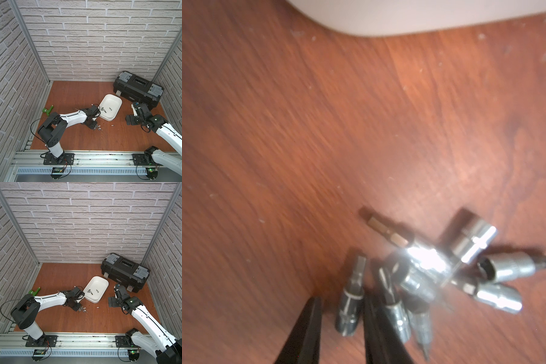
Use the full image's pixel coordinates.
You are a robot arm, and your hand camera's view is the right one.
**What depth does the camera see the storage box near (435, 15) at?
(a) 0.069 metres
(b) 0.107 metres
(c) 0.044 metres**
(a) 0.069 metres

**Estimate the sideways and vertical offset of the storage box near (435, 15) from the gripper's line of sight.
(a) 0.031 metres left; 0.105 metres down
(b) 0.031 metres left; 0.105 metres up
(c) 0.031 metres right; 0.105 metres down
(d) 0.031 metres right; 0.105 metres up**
(d) 0.031 metres right; 0.105 metres up

